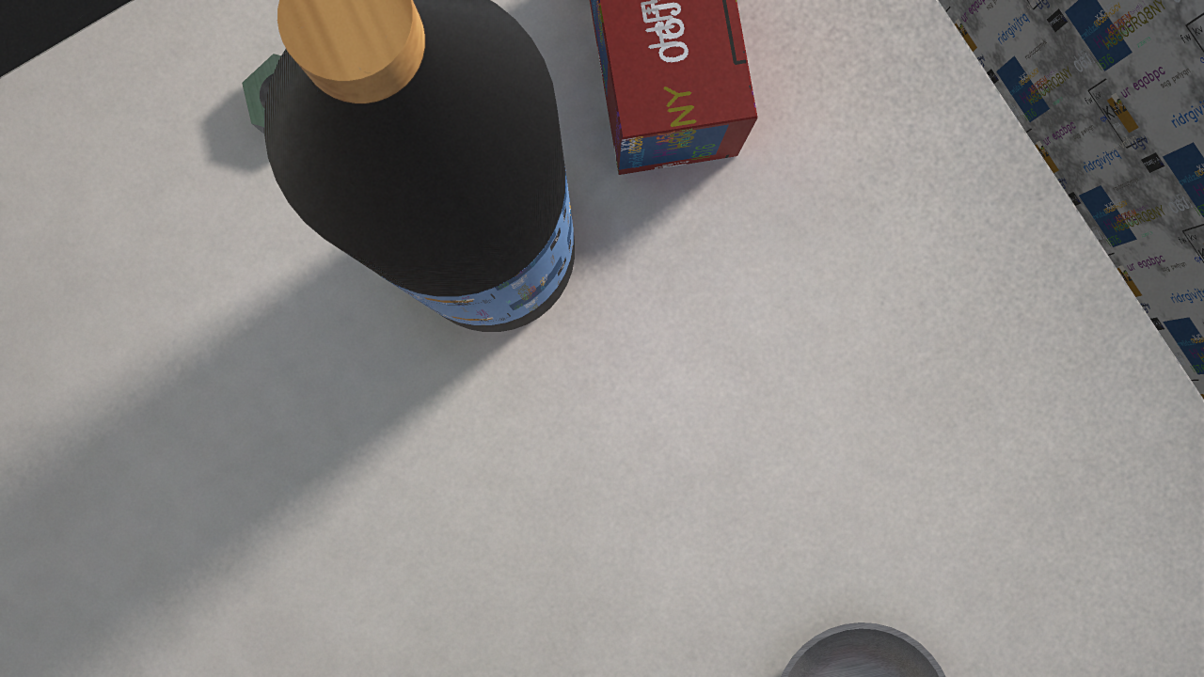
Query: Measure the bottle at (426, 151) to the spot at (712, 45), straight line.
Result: roughly 24.7cm
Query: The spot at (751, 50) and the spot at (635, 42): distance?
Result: roughly 9.8cm
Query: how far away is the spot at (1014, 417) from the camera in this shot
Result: roughly 52.6cm
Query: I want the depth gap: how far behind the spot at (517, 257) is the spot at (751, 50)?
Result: roughly 19.4cm
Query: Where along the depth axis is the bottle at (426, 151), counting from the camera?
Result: roughly 26.0cm
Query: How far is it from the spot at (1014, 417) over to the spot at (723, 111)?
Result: roughly 22.5cm
